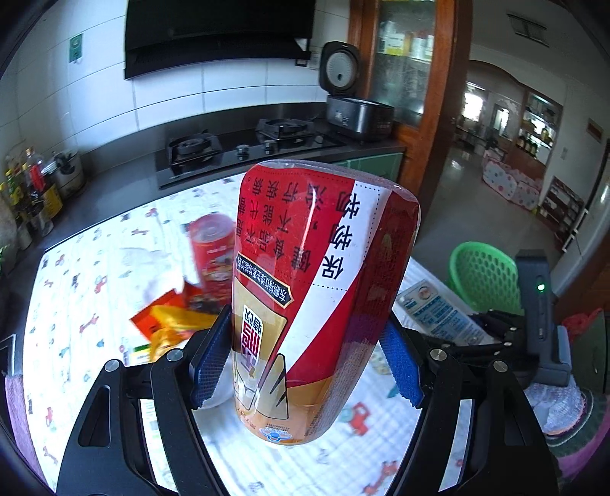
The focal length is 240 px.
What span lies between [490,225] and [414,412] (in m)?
2.657

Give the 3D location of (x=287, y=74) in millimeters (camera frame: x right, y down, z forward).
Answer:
(-102, -902, 997)

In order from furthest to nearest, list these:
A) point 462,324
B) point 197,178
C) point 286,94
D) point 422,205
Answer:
point 422,205 → point 286,94 → point 197,178 → point 462,324

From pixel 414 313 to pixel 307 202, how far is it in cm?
20.5

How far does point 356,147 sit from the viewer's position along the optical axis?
3.011 feet

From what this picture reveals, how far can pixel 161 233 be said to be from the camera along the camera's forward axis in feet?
1.341

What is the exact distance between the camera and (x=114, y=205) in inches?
20.13

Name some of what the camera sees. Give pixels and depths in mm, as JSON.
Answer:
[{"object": "gas stove", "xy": [244, 147], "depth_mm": 751}, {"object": "rice cooker", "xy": [358, 111], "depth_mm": 881}]

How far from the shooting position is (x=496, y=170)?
8.844 ft

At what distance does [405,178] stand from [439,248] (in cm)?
80.4

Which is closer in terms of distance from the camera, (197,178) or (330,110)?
(197,178)

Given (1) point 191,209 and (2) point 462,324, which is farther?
(1) point 191,209

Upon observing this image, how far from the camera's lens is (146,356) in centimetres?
22.9

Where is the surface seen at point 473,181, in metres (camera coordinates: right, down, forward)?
(2.658, -1.035, 2.960)

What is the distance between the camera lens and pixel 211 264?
0.814ft

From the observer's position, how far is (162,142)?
85.1 cm

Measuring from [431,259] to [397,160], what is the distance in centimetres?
84.4

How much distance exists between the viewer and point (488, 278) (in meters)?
0.495
